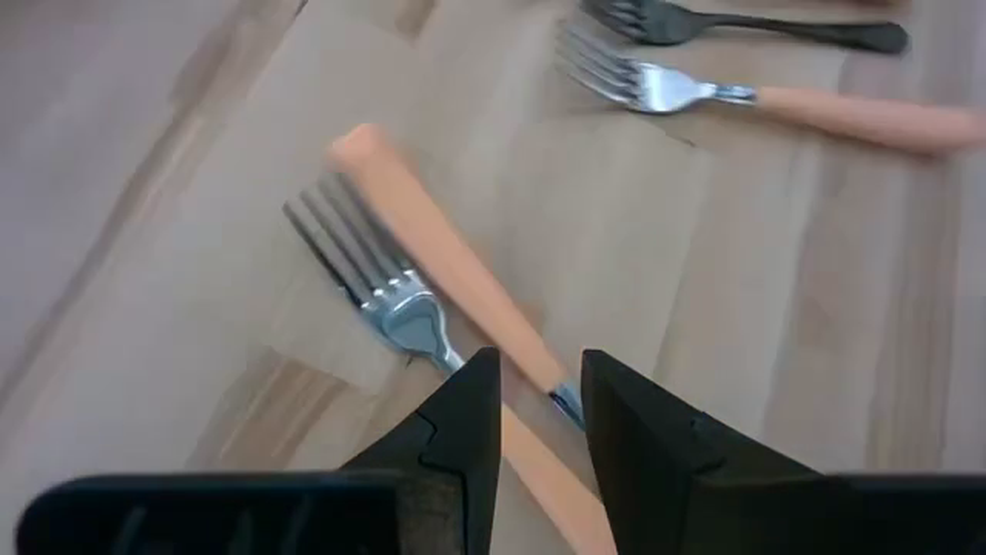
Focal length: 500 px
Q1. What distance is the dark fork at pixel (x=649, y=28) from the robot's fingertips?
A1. Distance from the fingertips to the dark fork at pixel (x=649, y=28): 7.0 in.

